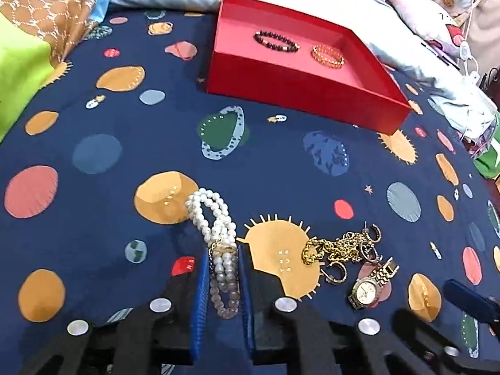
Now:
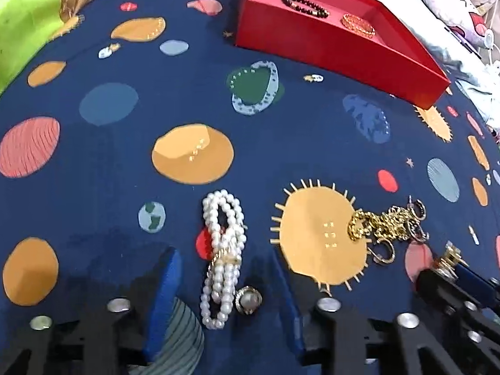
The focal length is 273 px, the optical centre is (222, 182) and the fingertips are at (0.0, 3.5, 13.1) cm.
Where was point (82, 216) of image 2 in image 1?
[80, 251]
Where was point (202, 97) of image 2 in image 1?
[176, 145]
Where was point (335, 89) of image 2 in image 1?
[297, 128]
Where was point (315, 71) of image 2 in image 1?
[280, 111]
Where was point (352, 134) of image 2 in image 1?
[311, 170]
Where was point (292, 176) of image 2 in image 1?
[253, 212]
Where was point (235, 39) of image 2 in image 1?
[207, 85]
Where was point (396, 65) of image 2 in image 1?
[358, 98]
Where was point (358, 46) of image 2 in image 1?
[319, 86]
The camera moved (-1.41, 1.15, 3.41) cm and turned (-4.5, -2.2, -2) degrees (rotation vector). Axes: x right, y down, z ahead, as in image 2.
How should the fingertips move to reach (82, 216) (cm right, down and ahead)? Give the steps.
Match in image 1: (80, 251)
Lens distortion: too large to triangulate
Depth ≈ 12.5 cm
Right of the camera ≈ -7.2 cm
Down from the camera ≈ 1.8 cm
From the fingertips = (right, down, depth) - fingertips = (-7.2, 1.8, 12.5) - (0.0, 3.5, 13.1) = (-7.2, -1.7, -0.6) cm
Would closing now pinch that exact spot? no
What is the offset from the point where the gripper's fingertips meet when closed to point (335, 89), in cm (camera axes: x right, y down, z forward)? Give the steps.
Match in image 1: (297, 128)
Lens distortion: too large to triangulate
Depth ≈ 21.9 cm
Right of the camera ≈ 10.1 cm
Down from the camera ≈ -8.2 cm
From the fingertips = (right, down, depth) - fingertips = (10.1, -8.2, 21.9) - (0.0, 3.5, 13.1) = (10.1, -11.7, 8.8) cm
Would closing now pinch that exact spot? no
